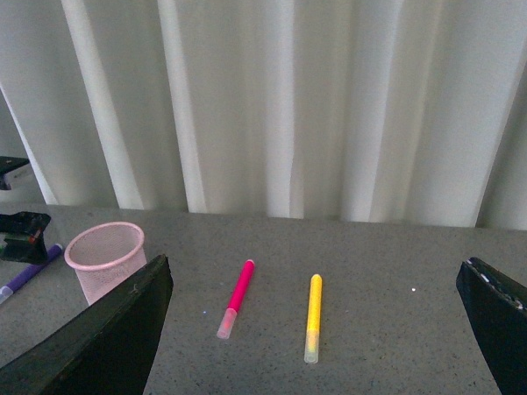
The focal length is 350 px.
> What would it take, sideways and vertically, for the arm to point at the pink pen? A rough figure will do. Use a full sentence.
The horizontal and vertical correction to target the pink pen is 3 inches to the left and 11 inches down.
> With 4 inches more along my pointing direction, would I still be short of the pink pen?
yes
